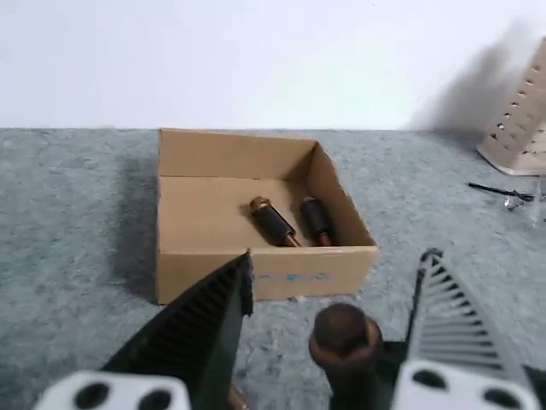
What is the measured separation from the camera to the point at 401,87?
506 mm

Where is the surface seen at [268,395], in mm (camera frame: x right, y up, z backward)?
(-3, -112, -226)

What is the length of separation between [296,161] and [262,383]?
21.8 centimetres

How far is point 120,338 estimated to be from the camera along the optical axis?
235 mm

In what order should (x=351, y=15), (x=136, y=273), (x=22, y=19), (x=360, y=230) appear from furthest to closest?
(x=351, y=15) → (x=22, y=19) → (x=360, y=230) → (x=136, y=273)

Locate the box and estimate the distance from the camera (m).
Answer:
[265,273], 0.257 m

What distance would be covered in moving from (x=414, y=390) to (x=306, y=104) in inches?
17.06

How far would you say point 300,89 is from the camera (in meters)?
0.461

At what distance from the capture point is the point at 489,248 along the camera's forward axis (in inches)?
14.99

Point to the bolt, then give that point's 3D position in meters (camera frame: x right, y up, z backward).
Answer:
(343, 331), at (0.018, -0.033, -0.100)

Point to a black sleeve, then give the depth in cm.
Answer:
(358, 389), 10.7 cm

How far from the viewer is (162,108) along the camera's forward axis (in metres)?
0.422

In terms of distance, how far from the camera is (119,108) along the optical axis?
0.408m

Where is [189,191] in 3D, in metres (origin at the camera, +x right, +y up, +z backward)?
(-0.077, 0.012, -0.354)

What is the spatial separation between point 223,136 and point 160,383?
0.962 feet

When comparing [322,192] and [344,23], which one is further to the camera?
[344,23]

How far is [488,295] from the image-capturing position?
0.329 metres

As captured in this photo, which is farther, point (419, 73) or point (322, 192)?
point (419, 73)

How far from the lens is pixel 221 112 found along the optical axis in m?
0.448

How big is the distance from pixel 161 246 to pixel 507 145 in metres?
0.486
